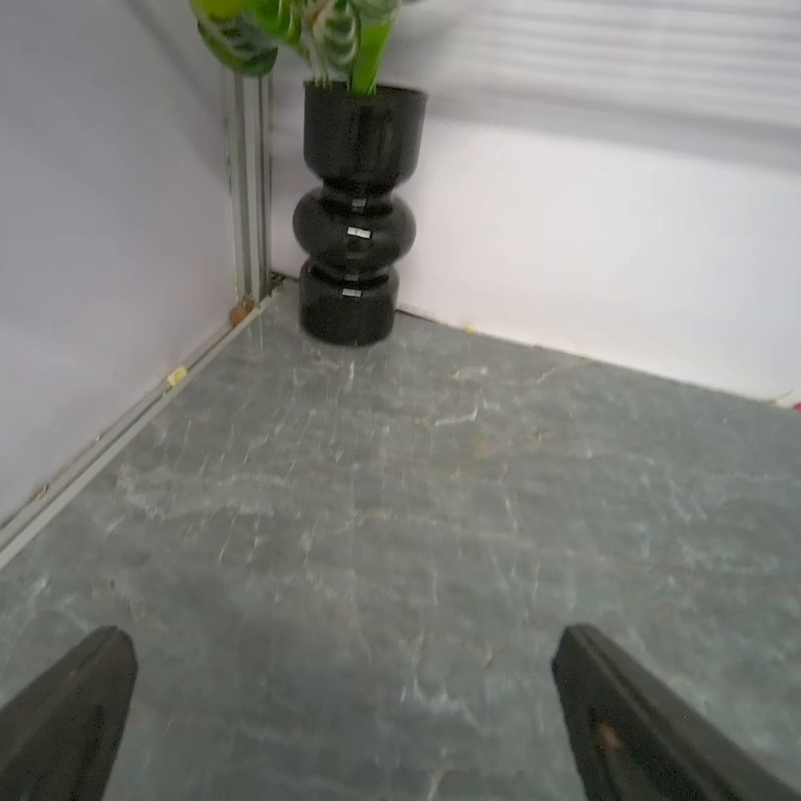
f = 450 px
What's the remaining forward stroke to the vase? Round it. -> 12 inches
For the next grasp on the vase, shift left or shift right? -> Right
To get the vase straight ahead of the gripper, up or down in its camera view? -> Up
